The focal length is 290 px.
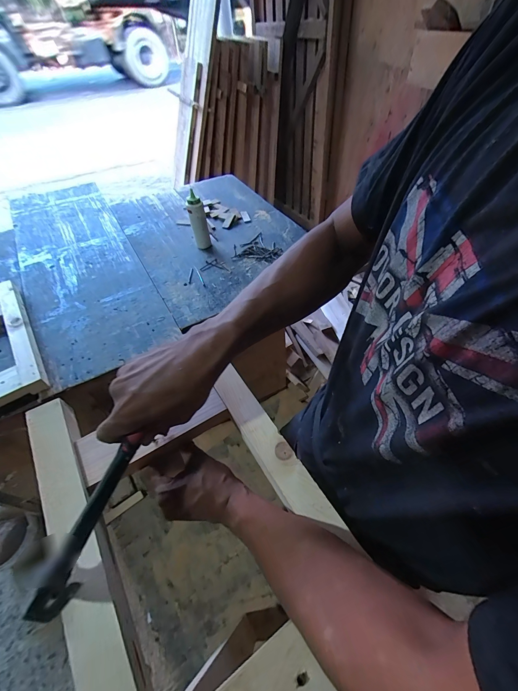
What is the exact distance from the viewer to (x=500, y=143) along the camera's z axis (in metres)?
0.16

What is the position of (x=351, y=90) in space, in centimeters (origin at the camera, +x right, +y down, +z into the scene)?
(50.0, -133.5, 156.0)

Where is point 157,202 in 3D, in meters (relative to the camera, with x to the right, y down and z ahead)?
(-0.416, -0.585, 1.272)

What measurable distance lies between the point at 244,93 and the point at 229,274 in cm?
147.8

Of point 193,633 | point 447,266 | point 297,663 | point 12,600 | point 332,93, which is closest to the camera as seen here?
point 447,266

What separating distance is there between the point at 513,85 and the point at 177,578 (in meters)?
1.41

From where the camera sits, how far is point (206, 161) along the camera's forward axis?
2.03 metres

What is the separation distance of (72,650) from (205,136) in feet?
7.50

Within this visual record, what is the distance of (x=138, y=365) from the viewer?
0.30 meters

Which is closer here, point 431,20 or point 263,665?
point 263,665

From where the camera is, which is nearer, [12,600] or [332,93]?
[12,600]

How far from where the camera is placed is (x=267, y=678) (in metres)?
0.22

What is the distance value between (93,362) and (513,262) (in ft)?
2.65

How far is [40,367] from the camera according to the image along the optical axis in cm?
70.8

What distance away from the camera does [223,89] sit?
177.2 cm

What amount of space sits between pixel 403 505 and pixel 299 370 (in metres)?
1.31

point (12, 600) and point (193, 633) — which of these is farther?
point (12, 600)

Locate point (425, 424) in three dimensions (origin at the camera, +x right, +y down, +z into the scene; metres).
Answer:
(0.096, 0.046, 0.155)

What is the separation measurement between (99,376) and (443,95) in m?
0.77

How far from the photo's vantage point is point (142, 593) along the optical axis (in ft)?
3.32

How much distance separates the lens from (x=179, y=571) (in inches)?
41.20

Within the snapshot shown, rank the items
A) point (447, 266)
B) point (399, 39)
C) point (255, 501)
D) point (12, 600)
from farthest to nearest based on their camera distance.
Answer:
1. point (399, 39)
2. point (12, 600)
3. point (255, 501)
4. point (447, 266)

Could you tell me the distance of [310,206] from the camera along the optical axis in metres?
2.08
